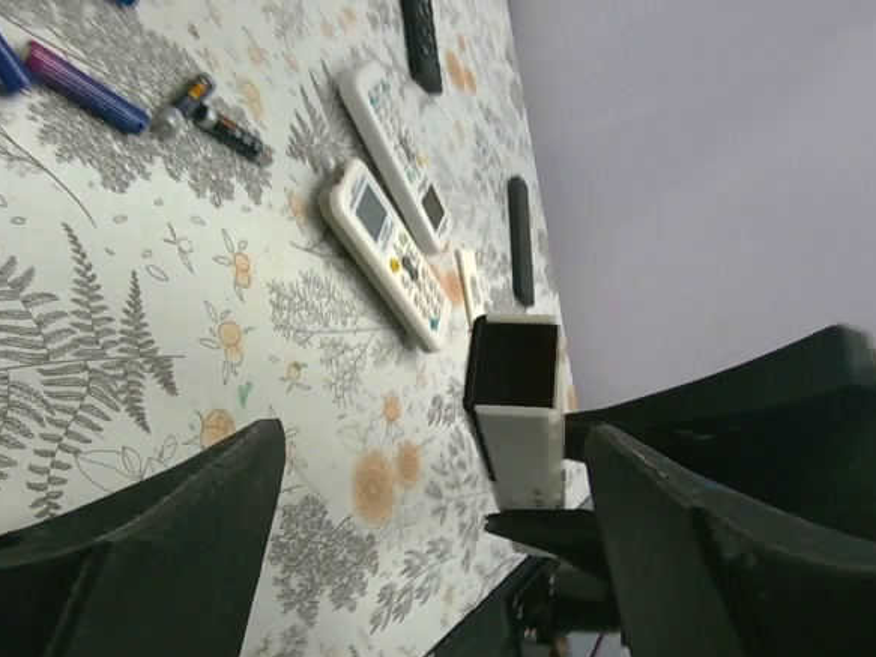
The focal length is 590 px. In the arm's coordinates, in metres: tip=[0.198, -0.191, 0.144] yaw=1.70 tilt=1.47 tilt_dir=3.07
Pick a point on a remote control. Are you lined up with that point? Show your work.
Remote control: pixel (353, 203)
Going straight down, the gripper lands at: (435, 437)
Gap right in the image ≈ 0.079 m (as if seen from straight overhead; perspective puts the point's pixel left of the landing spot)
Gap up in the image ≈ 0.177 m
Image right, in the arm's axes = (cos(yaw), sin(yaw)) = (cos(1.70), sin(1.70)) = (-0.129, 0.992)
Image up, in the arm's axes = (-sin(yaw), cos(yaw)) = (-0.992, -0.129)
Move = gap right × image right + gap up × image up = 0.079 × (-0.129, 0.992) + 0.177 × (-0.992, -0.129) = (-0.186, 0.056) m
Goal = tip + move = (0.198, -0.191) + (-0.186, 0.056) = (0.012, -0.135) m
Length of the move = √((-0.186)² + 0.056²) = 0.194 m
Lined up (within 0.02 m)? 0.194 ≥ 0.02, so no
